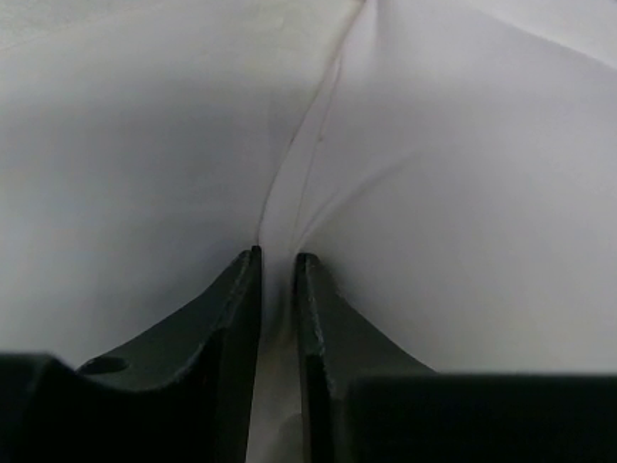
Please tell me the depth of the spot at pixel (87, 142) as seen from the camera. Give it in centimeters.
It's about 12.8 cm away.
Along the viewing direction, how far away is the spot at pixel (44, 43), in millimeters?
Depth: 119 mm.
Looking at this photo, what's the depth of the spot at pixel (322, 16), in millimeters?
The spot at pixel (322, 16) sits about 148 mm away.
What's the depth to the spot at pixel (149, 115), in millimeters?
Its depth is about 133 mm.
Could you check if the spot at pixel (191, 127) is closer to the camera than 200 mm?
Yes
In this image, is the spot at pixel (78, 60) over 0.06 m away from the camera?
Yes
